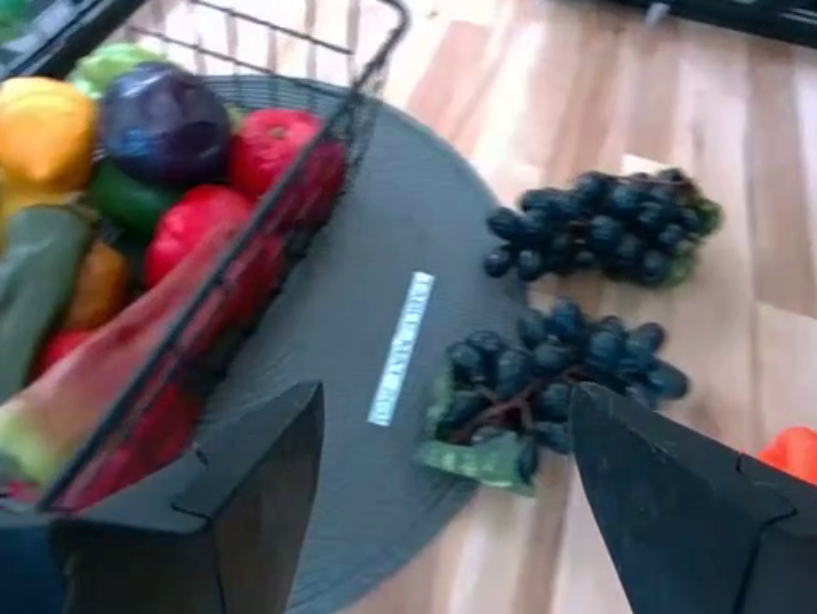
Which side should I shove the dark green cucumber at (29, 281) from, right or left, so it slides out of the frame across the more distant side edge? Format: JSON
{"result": "left"}

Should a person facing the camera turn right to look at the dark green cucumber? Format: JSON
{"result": "yes"}

